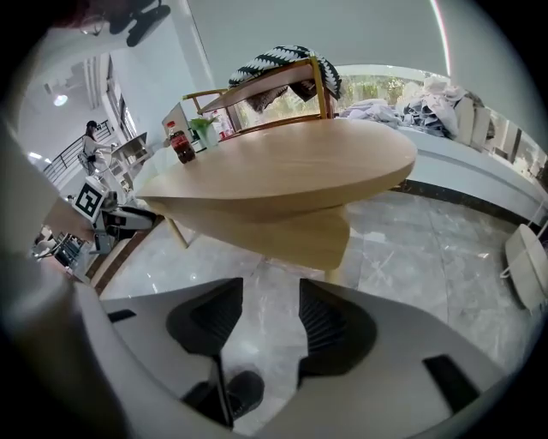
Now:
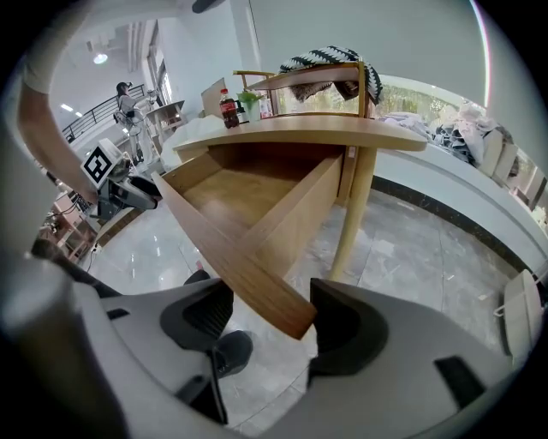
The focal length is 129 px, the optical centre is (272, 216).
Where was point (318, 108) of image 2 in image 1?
[280, 113]
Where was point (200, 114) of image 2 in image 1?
[165, 143]
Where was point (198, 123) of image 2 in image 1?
[164, 154]
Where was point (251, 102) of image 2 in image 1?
[204, 128]
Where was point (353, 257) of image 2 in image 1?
[346, 269]
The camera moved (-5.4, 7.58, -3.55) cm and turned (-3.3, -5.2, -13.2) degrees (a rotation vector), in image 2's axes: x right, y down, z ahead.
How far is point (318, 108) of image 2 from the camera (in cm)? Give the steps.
Match in image 1: (280, 113)
Lens distortion: too large to triangulate
Depth ≈ 109.7 cm
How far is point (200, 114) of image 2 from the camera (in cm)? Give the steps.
Match in image 1: (165, 143)
Lens distortion: too large to triangulate
Depth ≈ 153.3 cm
